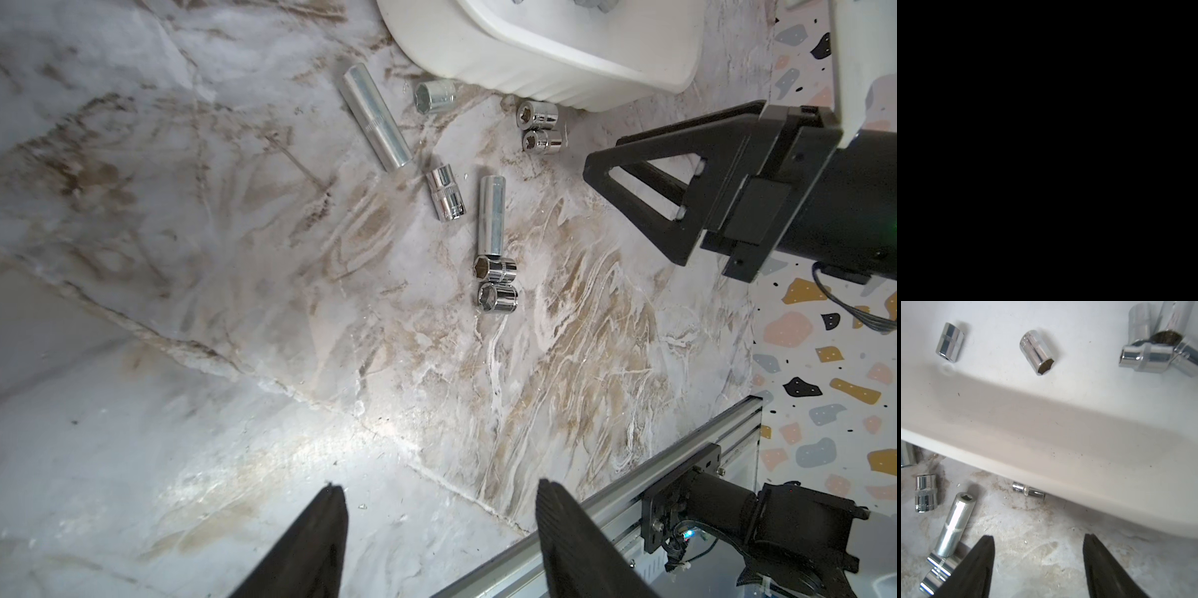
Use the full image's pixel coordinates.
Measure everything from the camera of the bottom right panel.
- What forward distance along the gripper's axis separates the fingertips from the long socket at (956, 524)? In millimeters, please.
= 34
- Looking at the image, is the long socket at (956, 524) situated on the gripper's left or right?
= left
